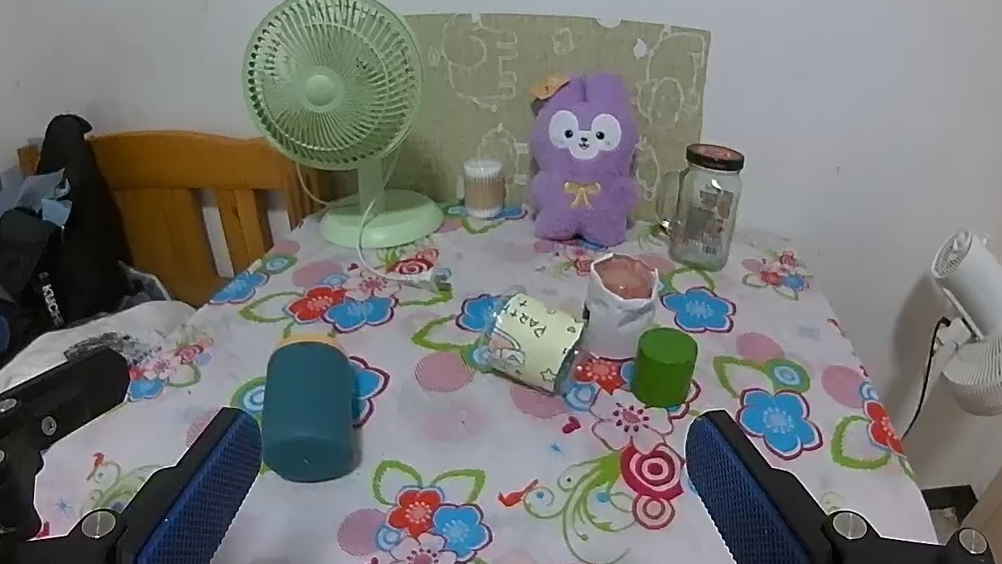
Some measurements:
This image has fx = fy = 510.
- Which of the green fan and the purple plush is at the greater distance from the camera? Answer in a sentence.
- The purple plush is the farther one.
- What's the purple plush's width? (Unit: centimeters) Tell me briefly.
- 13 cm
